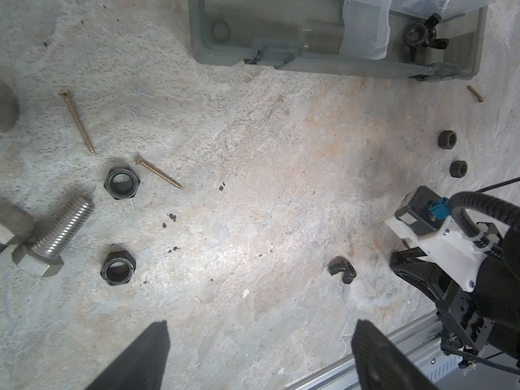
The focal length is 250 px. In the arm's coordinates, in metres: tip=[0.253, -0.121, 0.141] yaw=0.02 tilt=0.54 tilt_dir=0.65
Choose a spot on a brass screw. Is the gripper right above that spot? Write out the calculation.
Brass screw: pixel (66, 93)
Going straight down, the gripper lands at: (188, 230)
Error right in the image ≈ -0.073 m
Error up in the image ≈ 0.096 m
Image right, in the arm's axes = (cos(yaw), sin(yaw)) = (cos(0.02), sin(0.02)) = (1.000, 0.020)
Image up, in the arm's axes = (-sin(yaw), cos(yaw)) = (-0.020, 1.000)
Move = error right * image right + error up * image up = -0.073 * (1.000, 0.020) + 0.096 * (-0.020, 1.000) = (-0.075, 0.095) m
Target = tip + move = (0.253, -0.121) + (-0.075, 0.095) = (0.178, -0.026) m
Distance to move = sqrt((-0.075)^2 + 0.095^2) = 0.121 m
Lined up (within 0.02 m)? 0.121 >= 0.02, so no
